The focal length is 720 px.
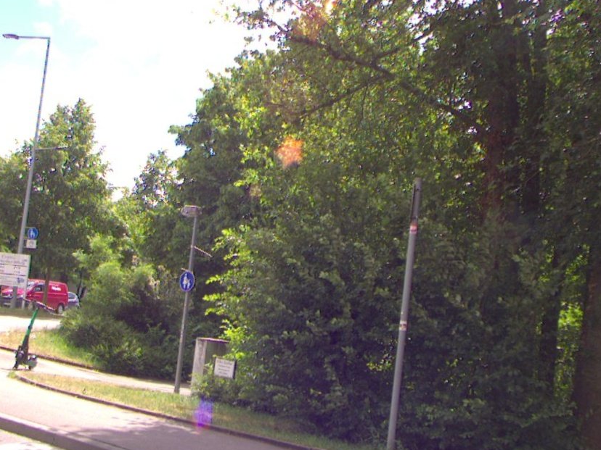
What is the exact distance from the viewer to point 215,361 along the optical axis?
534 inches

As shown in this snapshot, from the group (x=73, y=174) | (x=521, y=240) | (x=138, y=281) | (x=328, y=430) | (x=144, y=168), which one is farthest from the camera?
(x=144, y=168)

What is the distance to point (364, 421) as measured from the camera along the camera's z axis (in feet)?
28.2

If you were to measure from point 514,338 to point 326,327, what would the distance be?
2.17 meters

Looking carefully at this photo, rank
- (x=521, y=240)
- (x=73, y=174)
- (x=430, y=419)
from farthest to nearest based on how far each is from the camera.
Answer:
(x=73, y=174) > (x=521, y=240) > (x=430, y=419)

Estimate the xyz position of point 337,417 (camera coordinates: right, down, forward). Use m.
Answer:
(0.46, 2.31, 8.85)

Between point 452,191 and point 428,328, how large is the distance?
9.66ft

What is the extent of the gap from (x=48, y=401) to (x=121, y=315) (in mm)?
13454

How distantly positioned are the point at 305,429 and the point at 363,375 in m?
1.00

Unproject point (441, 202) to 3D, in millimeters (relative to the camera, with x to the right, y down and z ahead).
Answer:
(1724, -251, 9232)

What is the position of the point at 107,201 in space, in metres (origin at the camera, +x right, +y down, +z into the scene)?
(-8.09, -0.99, 29.47)

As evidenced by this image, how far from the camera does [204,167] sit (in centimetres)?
2531

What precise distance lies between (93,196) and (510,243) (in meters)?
21.5

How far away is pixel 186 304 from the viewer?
24.3 m

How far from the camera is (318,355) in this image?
28.7 ft

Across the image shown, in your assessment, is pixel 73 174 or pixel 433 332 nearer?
pixel 433 332

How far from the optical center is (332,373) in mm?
8469

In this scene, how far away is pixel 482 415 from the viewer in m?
8.17

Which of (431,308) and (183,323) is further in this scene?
(183,323)

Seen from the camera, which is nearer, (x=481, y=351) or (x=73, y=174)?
(x=481, y=351)

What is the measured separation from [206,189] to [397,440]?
19.2m

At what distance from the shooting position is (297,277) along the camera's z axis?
936 cm

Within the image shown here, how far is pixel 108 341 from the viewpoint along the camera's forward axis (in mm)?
19767
